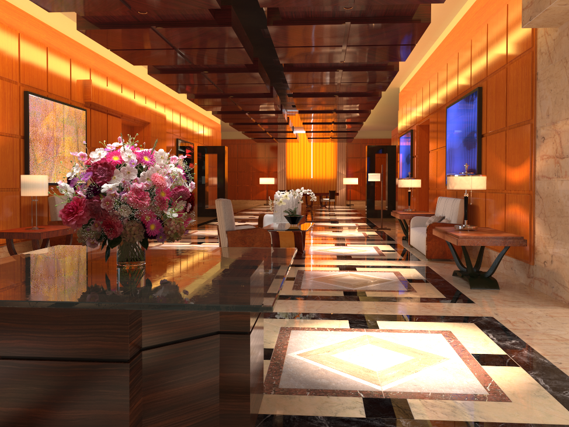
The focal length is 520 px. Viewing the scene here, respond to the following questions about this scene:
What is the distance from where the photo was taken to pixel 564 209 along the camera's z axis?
505 cm

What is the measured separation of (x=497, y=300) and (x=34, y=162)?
274 inches

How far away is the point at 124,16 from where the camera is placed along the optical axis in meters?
6.77

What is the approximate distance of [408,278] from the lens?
641 centimetres

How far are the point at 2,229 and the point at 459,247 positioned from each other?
6.68m

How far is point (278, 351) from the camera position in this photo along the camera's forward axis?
142 inches

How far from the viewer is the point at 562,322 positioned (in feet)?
14.4

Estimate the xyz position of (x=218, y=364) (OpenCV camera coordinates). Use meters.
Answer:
(-0.29, 0.68, 2.34)

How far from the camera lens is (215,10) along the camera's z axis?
272 inches

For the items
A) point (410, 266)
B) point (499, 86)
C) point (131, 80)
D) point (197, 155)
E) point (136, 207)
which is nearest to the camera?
point (136, 207)

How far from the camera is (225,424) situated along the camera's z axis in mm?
2355

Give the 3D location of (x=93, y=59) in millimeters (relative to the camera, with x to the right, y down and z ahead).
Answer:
(-3844, -3096, 10335)

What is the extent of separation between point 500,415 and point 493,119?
524 cm

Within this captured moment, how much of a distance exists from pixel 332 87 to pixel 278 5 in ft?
17.4

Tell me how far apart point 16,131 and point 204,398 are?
6.88 m

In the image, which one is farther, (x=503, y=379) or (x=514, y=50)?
(x=514, y=50)

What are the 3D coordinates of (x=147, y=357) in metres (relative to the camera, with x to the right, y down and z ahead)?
(-0.55, 0.58, 2.11)

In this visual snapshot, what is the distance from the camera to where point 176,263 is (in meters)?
2.69

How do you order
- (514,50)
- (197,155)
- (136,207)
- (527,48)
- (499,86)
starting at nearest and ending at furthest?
(136,207), (527,48), (514,50), (499,86), (197,155)

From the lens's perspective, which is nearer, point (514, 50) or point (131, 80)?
point (514, 50)

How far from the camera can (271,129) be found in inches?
793

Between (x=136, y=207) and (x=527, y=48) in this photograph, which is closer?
(x=136, y=207)

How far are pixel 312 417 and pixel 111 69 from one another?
407 inches
